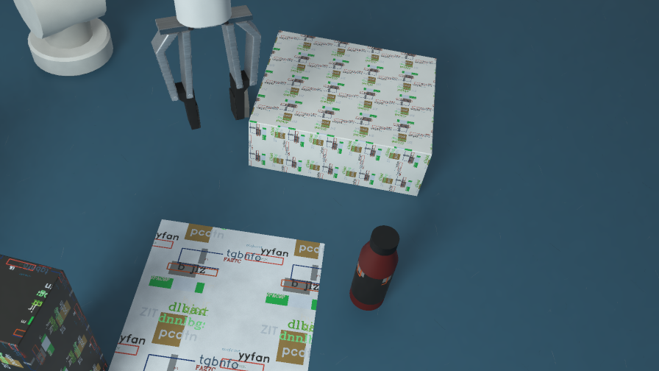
the bottle at (375, 269) depth (from camera): 63.6 centimeters
viewer distance to the spot at pixel (414, 284): 73.5 centimeters
distance from camera to the box at (344, 113): 78.5 centimeters
measured depth of the spot at pixel (382, 43): 103.0 centimeters
the spot at pixel (460, 121) depth: 92.8 centimeters
extra camera distance the spot at pixel (342, 37) compared to the spot at pixel (272, 320): 34.5 centimeters
